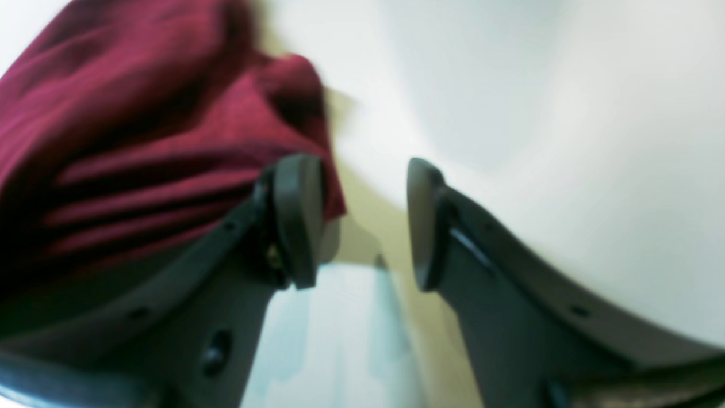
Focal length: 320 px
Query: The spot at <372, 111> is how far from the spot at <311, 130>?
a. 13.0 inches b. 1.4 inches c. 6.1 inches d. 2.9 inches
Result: b.
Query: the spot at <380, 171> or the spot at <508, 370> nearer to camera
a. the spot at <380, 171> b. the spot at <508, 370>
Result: b.
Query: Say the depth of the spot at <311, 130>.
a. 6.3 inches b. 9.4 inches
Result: a.
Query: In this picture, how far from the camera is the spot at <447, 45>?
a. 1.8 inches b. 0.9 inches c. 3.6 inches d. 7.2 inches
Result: d.
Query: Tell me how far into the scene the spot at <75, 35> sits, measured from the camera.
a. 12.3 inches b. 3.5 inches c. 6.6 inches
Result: c.
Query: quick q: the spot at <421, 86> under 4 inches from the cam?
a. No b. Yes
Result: a.
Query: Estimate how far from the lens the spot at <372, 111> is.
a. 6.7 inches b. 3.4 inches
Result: a.
